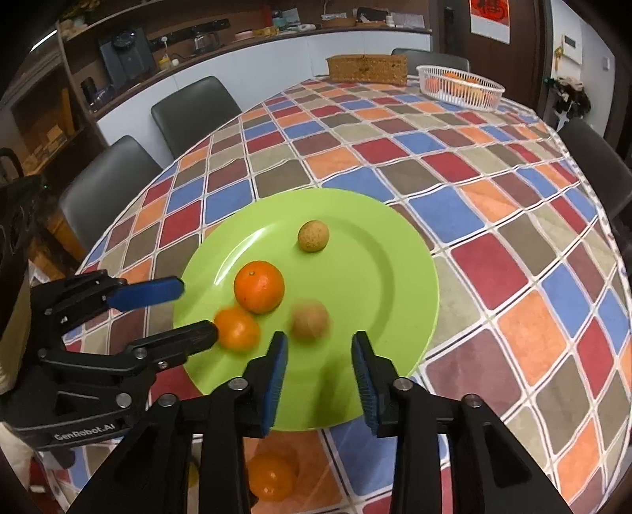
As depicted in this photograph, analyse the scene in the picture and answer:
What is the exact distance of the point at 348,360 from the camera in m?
0.154

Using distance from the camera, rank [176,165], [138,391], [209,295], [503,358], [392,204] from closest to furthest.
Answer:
1. [138,391]
2. [503,358]
3. [209,295]
4. [392,204]
5. [176,165]

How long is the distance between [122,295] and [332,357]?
5.87 inches

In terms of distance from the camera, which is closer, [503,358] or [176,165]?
[503,358]

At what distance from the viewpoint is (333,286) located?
0.193m

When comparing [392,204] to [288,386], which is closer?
[288,386]

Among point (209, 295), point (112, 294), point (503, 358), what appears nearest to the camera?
point (112, 294)

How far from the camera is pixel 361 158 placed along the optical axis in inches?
12.03

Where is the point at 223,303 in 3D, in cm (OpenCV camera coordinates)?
(-8.3, 2.7, 19.8)

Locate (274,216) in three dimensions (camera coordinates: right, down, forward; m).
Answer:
(-0.045, -0.056, 0.237)

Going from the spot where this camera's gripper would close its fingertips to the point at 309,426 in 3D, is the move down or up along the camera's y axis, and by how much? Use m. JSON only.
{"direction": "down", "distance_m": 0.055}

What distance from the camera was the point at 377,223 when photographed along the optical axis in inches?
8.25

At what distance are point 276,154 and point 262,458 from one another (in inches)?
15.03

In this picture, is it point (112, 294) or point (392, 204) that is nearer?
point (112, 294)

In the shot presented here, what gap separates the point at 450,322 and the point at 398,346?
2.09 inches

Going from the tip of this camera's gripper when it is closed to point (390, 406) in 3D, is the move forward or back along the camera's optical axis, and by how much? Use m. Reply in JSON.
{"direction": "back", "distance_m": 0.060}

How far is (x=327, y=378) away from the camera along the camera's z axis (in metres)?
0.147

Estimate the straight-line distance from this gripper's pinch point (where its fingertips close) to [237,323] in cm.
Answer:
6.2

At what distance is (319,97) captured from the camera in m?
0.523

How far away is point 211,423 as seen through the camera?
0.057m

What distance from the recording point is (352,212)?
222mm

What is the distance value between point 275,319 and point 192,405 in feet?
0.386

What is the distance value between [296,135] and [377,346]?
1.246ft

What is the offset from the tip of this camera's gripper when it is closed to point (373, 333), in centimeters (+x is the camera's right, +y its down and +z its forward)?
(3.6, 0.6, 3.3)

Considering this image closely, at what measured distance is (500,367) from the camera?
0.136 metres

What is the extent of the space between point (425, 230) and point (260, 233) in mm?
160

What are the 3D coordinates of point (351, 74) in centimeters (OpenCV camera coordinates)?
(10.1, -62.8, 58.2)
